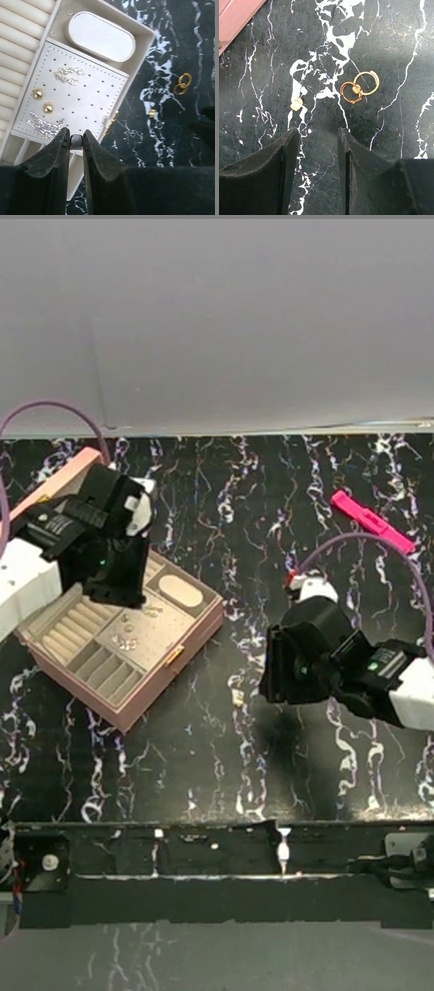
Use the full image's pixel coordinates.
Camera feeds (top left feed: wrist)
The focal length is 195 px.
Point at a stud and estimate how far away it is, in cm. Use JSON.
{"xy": [48, 108], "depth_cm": 21.1}
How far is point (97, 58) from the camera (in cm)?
20.8
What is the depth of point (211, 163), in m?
0.385
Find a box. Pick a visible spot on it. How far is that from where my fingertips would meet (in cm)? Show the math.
Where the fingertips would meet: pixel (75, 132), depth ≈ 14.9 cm
Box: pixel (90, 101), depth ≈ 21.6 cm
Ahead = object depth − fingertip depth = 21.6 − 14.9 = 6.7 cm
Right of the fingertips ≈ 1.5 cm
Down from the fingertips ≈ -2.7 cm
Distance = √(ahead² + right² + down²) = √(6.7² + 1.5² + (-2.7)²) = 7.4 cm
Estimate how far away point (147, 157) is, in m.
0.354
